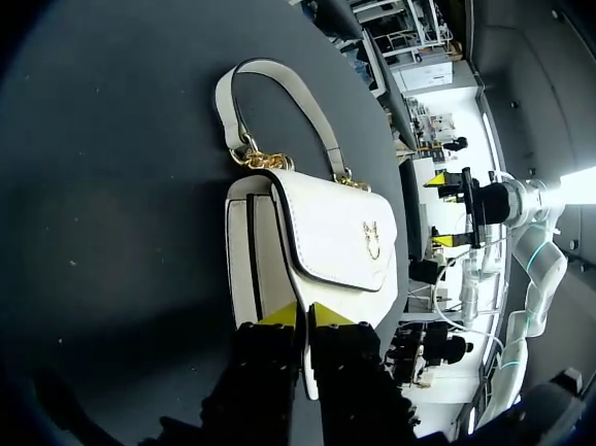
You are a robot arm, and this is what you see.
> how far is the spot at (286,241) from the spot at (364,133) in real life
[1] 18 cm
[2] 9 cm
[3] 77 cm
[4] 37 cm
[4] 37 cm
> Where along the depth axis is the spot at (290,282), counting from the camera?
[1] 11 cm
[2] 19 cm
[1] 11 cm
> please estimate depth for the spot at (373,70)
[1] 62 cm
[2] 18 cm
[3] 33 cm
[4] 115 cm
[4] 115 cm
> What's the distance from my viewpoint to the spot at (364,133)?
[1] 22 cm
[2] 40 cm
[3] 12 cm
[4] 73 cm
[2] 40 cm
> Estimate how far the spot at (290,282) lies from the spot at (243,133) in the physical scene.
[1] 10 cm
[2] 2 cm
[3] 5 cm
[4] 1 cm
[1] 10 cm
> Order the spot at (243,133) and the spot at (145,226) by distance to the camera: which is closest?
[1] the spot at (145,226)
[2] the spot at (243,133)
[1] the spot at (145,226)
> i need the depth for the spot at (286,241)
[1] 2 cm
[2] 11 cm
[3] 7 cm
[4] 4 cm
[2] 11 cm
